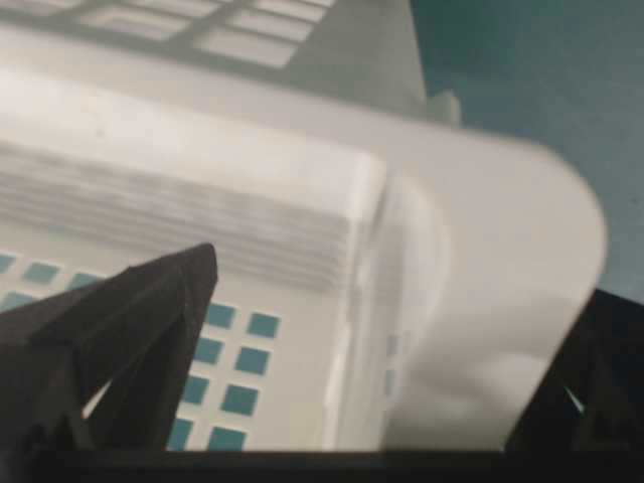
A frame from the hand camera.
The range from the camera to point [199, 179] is 20.3 cm.
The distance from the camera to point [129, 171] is 20.4 cm.
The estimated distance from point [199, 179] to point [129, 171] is 2.2 cm.
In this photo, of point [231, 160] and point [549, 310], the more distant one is point [231, 160].
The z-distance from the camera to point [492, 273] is 7.1 cm.
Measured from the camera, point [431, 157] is 6.3 cm away.
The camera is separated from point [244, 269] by 21.9 cm.
